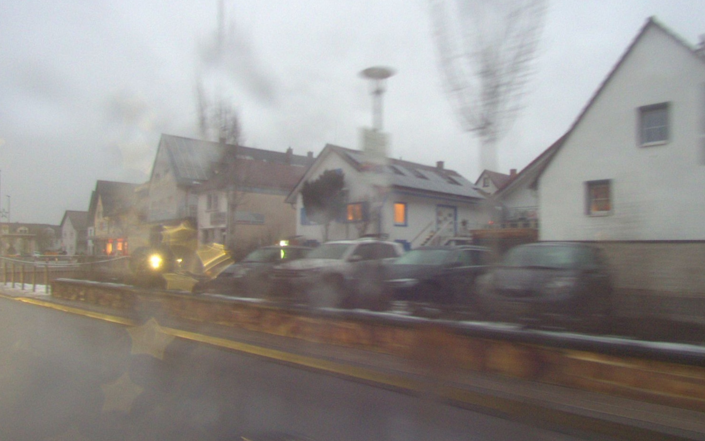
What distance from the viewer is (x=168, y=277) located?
10.9 meters

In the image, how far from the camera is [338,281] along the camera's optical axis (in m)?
7.16

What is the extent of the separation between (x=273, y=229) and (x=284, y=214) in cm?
172

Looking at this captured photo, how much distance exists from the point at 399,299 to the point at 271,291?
2.59 m

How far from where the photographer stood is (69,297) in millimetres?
13077

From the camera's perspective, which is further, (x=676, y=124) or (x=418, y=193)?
(x=418, y=193)

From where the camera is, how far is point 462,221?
108 feet

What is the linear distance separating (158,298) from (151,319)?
439 mm

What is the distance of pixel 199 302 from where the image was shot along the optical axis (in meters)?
8.54

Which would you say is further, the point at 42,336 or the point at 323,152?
the point at 323,152

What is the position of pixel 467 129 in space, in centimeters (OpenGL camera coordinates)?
(152, 116, -627)

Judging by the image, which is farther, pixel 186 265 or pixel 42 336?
pixel 186 265

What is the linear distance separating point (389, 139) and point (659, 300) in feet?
17.4

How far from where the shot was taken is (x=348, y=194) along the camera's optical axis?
1142 inches

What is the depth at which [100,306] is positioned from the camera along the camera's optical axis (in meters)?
11.5

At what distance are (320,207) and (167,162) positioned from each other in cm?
2557

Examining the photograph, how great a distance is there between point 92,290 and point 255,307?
273 inches

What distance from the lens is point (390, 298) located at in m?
6.82

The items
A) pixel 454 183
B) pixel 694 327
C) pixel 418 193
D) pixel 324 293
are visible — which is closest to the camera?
pixel 694 327

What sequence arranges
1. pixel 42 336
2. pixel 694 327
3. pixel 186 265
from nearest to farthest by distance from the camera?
pixel 694 327, pixel 42 336, pixel 186 265

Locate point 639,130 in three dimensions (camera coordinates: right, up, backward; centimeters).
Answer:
(1033, 314, -1715)

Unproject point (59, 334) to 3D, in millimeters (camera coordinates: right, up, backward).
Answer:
(-5306, -1999, -8499)

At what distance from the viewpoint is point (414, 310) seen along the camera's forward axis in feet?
22.6
